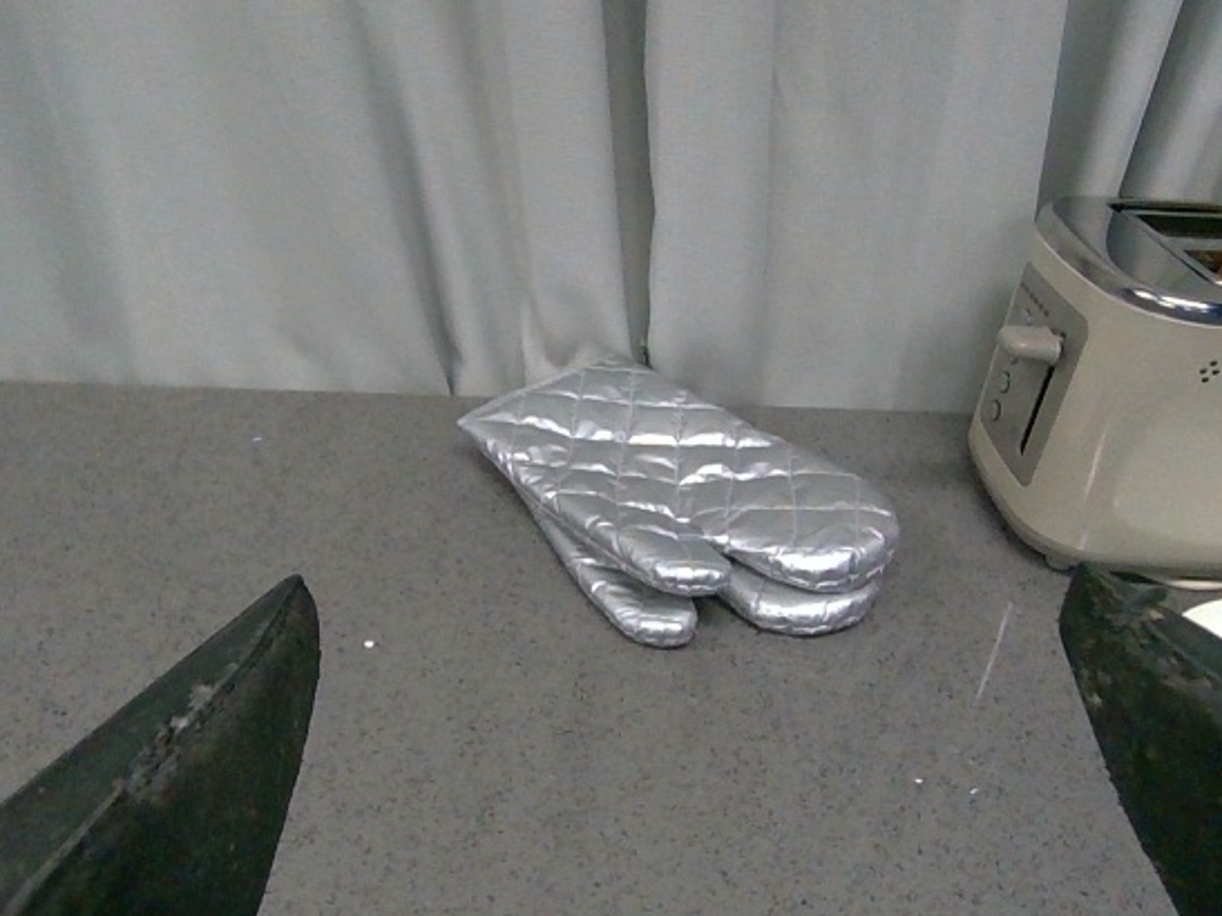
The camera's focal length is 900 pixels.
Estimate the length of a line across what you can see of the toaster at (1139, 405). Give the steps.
Actual span ≈ 22.5 cm
Opposite edges: (1139, 202), (1139, 570)
Span in the image = 570 - 202 = 368 px
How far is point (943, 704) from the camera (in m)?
0.45
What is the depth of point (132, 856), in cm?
6.5
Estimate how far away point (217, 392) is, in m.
0.69
